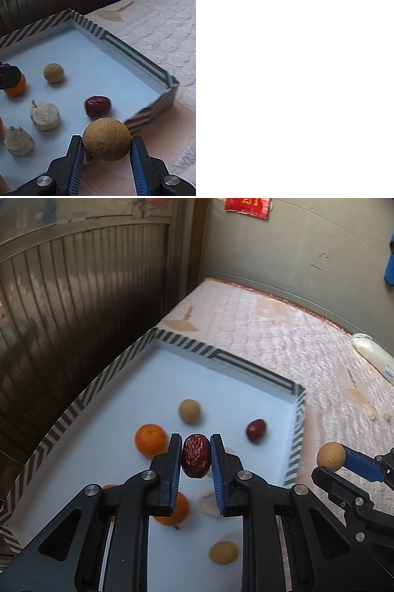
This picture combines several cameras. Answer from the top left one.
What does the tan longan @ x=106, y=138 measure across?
3 centimetres
